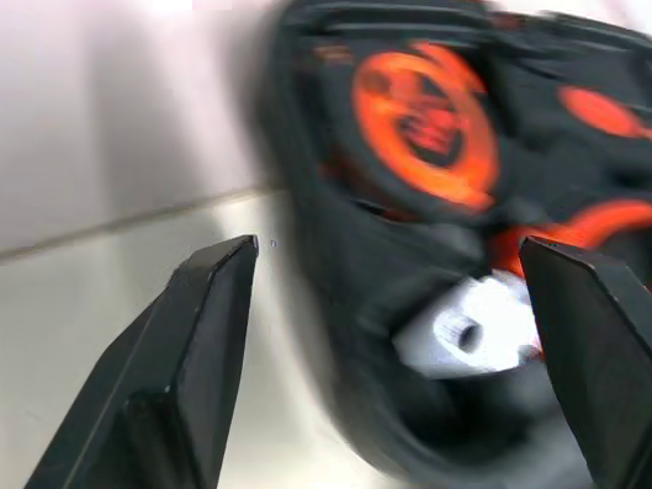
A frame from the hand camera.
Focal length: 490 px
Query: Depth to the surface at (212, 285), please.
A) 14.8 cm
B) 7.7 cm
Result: B)
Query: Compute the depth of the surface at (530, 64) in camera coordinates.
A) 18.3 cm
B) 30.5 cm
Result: A)
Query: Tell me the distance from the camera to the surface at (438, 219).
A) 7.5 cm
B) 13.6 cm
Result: B)
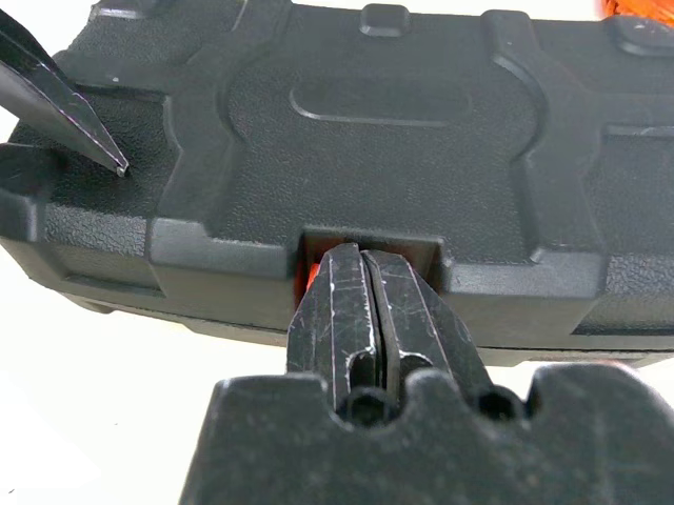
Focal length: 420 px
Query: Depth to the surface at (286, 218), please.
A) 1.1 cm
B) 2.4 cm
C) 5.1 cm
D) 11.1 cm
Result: D)
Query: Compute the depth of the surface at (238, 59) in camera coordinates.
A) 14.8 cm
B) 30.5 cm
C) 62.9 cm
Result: A)
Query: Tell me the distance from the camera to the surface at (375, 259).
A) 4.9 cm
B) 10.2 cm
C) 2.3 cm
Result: B)
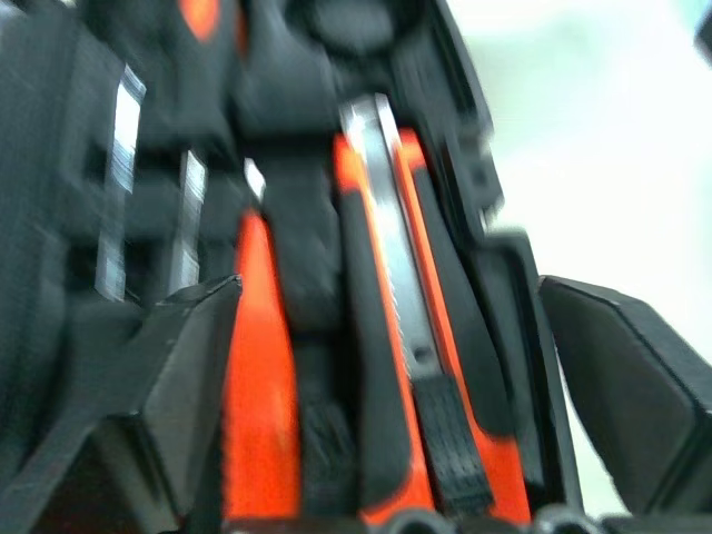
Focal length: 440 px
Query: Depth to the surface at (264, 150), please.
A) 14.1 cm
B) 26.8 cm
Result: A)
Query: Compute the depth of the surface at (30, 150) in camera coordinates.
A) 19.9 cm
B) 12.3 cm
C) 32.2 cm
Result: B)
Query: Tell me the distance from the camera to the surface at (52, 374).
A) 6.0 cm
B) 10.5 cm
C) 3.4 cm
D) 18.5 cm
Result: B)
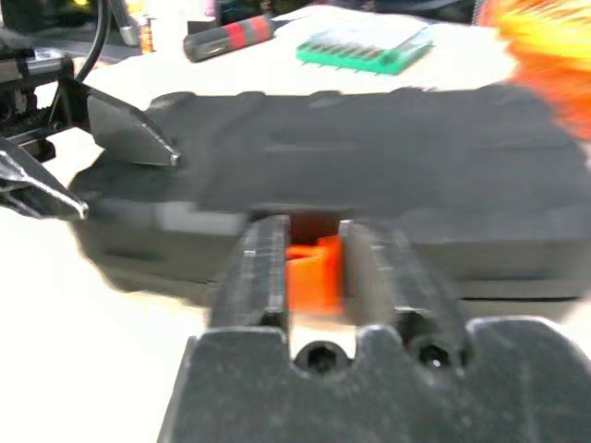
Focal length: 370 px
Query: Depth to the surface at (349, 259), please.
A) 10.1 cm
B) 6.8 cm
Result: A)
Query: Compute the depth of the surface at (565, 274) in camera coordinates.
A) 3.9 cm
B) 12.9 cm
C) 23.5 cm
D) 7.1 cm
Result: B)
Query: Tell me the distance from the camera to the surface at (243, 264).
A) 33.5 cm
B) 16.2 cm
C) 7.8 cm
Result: C)
